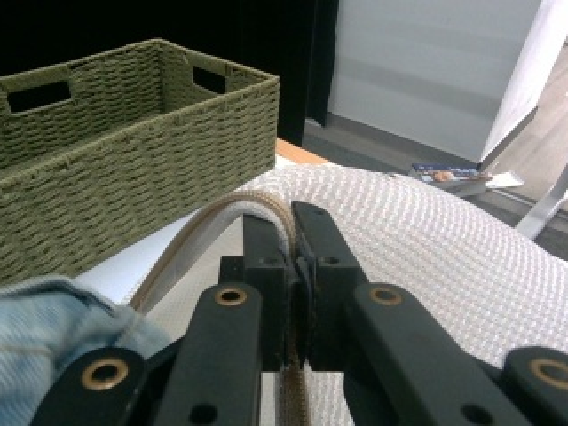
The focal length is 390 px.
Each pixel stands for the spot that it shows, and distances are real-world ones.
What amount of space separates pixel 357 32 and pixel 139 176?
58.11 inches

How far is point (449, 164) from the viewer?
1.62 m

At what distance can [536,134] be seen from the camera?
1906mm

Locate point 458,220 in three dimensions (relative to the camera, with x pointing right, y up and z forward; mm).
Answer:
(80, -4, 185)

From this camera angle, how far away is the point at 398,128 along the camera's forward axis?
5.535 feet

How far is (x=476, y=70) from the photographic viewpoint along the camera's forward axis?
1410 mm

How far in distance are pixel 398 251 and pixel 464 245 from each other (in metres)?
0.03

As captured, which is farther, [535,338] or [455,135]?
[455,135]

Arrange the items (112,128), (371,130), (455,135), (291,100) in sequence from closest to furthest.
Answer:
(112,128), (291,100), (455,135), (371,130)

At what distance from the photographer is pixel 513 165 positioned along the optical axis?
168.5 cm

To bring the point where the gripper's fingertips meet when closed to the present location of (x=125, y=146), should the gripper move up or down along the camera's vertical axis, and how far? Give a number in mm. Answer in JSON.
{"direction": "up", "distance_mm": 64}

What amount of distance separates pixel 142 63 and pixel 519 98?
1.56 m

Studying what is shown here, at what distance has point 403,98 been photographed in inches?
63.37

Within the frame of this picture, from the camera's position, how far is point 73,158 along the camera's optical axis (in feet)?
0.97

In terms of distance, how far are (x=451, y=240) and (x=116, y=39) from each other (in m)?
1.02

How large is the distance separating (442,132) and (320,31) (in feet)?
2.12

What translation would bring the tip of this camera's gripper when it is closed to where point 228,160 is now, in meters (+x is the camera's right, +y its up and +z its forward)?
(-0.062, 0.065, 0.314)

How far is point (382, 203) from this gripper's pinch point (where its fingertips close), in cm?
8.0

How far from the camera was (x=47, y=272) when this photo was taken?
32.0 centimetres

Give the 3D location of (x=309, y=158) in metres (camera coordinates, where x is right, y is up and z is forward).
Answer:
(0.034, 0.074, 0.531)

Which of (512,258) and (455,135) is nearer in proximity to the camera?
(512,258)

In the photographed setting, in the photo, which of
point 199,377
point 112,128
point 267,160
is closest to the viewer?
point 199,377

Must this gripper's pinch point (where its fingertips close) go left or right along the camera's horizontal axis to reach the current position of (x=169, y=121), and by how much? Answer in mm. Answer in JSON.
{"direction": "left", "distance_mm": 104}

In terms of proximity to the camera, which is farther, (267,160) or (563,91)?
(563,91)

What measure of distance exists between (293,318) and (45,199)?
11.19 inches

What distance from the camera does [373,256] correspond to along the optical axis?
0.556 ft

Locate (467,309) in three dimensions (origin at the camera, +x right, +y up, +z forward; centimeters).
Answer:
(7.7, -4.1, 17.0)
